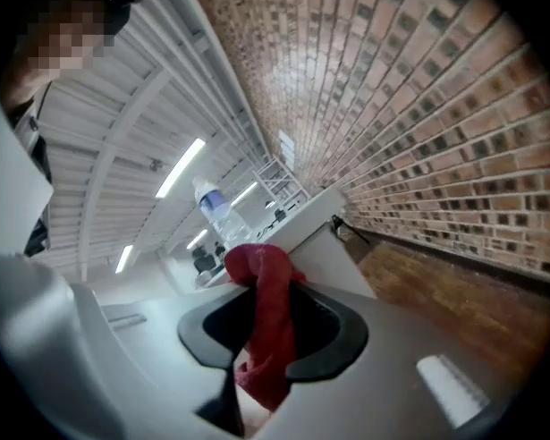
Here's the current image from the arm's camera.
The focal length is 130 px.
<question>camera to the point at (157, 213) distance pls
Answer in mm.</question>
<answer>It's 3163 mm away.</answer>
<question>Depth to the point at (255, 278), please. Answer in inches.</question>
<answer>That's 3.9 in.</answer>
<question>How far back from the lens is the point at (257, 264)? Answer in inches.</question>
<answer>Around 3.9 in.</answer>
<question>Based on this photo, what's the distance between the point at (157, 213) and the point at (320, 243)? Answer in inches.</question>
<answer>Somewhere around 179.9 in.</answer>
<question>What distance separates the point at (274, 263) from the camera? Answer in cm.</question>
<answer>The depth is 9.5 cm.</answer>
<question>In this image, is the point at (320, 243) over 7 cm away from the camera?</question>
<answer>yes</answer>
